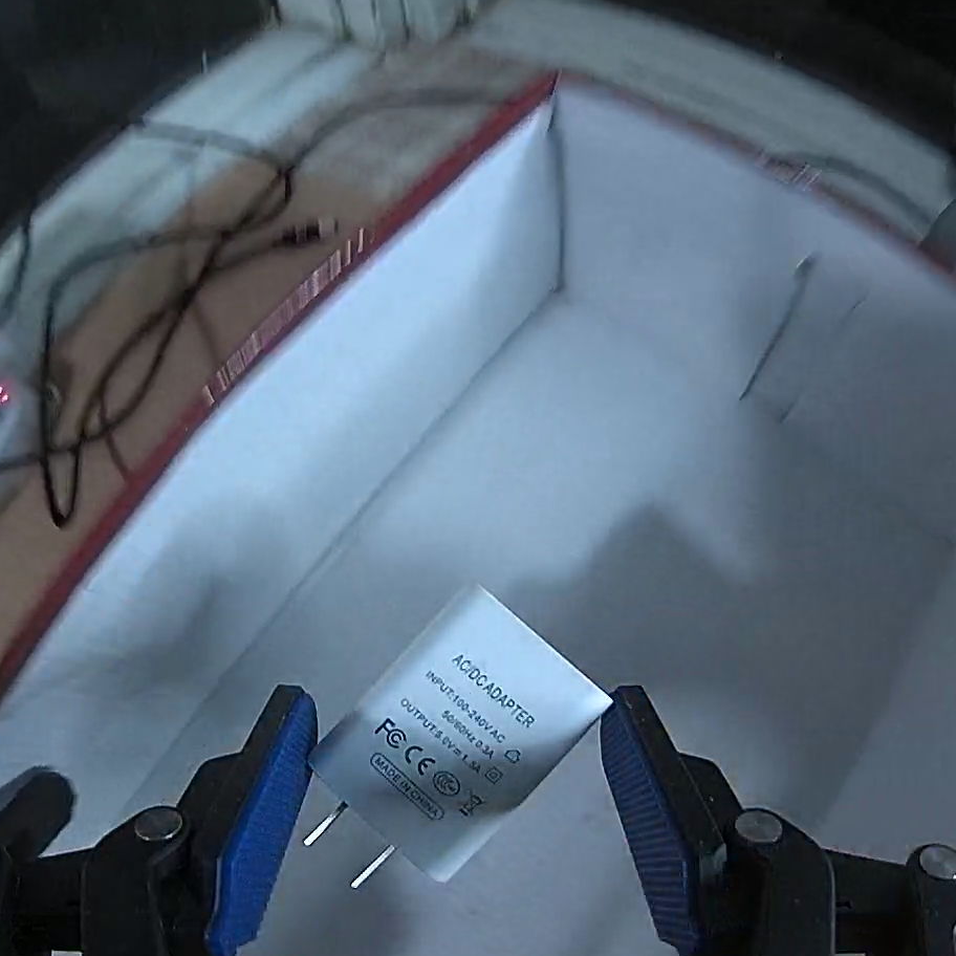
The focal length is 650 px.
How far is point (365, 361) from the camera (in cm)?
16.2
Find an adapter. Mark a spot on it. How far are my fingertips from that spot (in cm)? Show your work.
Where the fingertips would meet: at (460, 711), depth ≈ 12.9 cm
Adapter: at (461, 739), depth ≈ 10.6 cm
Ahead = object depth - fingertip depth = 10.6 - 12.9 = -2.3 cm
Right of the fingertips ≈ 0.0 cm
Down from the fingertips ≈ -0.2 cm
Straight-line distance = √(ahead² + right² + down²) = √((-2.3)² + 0.0² + (-0.2)²) = 2.3 cm
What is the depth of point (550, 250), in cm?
20.9
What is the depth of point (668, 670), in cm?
18.9
